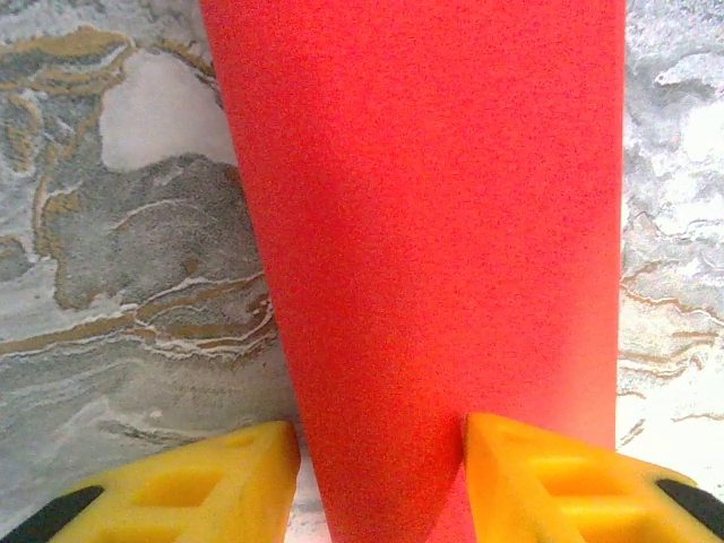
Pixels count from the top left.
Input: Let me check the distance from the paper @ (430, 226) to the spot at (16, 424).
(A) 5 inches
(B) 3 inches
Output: B
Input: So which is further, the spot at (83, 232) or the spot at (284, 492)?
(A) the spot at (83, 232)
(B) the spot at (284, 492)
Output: B
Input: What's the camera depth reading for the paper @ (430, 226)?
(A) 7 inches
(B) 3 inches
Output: B
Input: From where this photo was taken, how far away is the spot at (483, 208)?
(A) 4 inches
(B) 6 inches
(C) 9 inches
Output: A
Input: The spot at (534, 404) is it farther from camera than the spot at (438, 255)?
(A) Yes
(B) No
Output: A
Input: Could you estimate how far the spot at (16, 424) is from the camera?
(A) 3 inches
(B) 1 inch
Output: A
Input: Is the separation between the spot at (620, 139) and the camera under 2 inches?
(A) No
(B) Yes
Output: A
